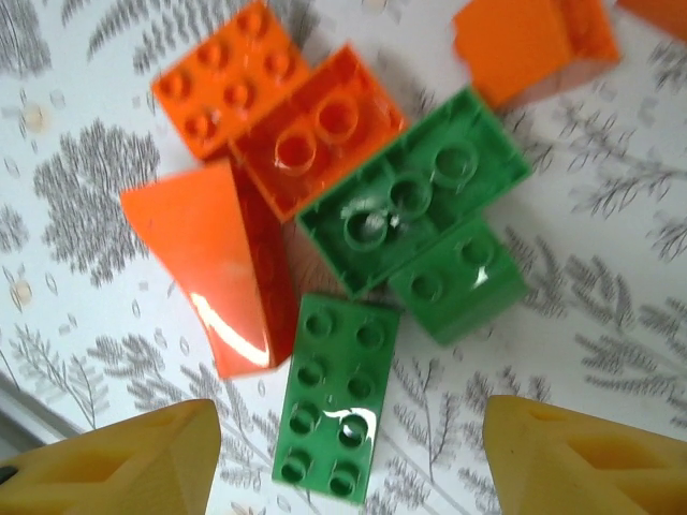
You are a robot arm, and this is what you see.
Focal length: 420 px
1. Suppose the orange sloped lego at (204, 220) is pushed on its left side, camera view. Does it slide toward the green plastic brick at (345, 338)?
yes
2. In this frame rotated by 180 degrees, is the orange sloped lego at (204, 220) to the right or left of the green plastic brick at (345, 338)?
right
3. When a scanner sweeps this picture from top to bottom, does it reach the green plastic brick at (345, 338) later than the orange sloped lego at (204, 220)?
yes
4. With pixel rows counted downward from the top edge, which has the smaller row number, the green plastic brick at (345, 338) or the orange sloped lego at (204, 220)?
the orange sloped lego
